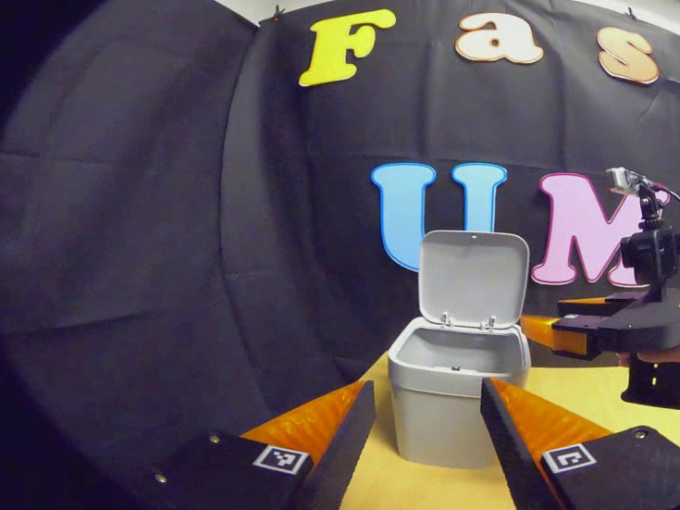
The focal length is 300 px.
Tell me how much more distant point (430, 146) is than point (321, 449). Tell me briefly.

Point (430, 146) is farther by 57.6 cm.

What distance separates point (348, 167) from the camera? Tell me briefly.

The camera is 77.3 cm from point (348, 167).

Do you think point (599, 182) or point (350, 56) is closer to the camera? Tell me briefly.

Point (599, 182), I think.

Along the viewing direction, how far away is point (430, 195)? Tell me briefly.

Point (430, 195) sits about 69.0 cm away.

